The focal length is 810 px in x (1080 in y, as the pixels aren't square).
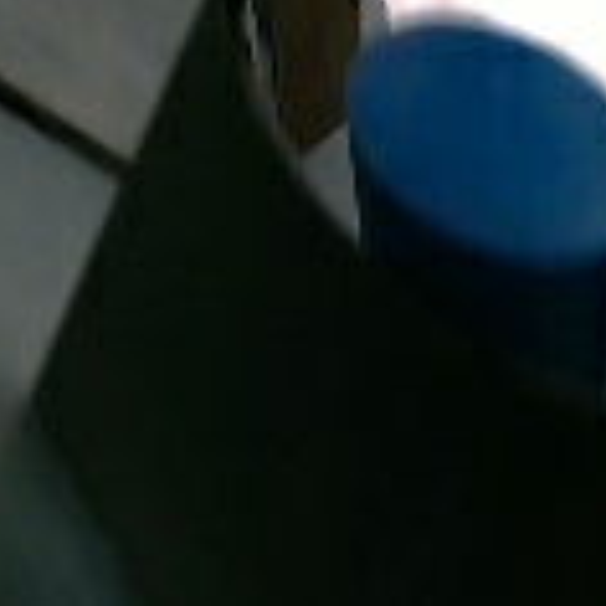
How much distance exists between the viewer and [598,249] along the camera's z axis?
0.343ft

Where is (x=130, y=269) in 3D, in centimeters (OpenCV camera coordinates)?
(-3.2, -0.4, 15.8)

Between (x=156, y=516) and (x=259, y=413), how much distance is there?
25mm

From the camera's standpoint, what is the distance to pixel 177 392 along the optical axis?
14.3 cm

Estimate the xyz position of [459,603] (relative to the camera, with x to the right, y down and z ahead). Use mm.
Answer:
(20, 30, 102)

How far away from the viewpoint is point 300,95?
0.511 feet

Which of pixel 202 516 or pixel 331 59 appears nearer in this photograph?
pixel 202 516

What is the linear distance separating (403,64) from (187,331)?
5.0 centimetres

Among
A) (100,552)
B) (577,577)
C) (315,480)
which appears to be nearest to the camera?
(577,577)

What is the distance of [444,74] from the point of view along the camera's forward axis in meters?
0.129

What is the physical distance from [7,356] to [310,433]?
8.4 centimetres

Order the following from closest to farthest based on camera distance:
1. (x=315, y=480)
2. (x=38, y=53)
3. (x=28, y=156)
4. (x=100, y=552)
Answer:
(x=315, y=480) < (x=100, y=552) < (x=28, y=156) < (x=38, y=53)

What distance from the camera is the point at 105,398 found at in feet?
0.510

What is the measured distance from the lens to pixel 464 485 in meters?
0.105

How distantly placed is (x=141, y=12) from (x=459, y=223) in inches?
13.64

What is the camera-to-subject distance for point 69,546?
136 millimetres

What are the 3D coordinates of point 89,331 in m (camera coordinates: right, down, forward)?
(-0.040, 0.005, 0.162)

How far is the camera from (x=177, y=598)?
134mm

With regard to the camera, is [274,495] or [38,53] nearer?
[274,495]

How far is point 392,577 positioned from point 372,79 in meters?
0.059

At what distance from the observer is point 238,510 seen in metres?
0.129

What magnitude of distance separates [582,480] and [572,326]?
0.067ft

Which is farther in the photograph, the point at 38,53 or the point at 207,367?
the point at 38,53
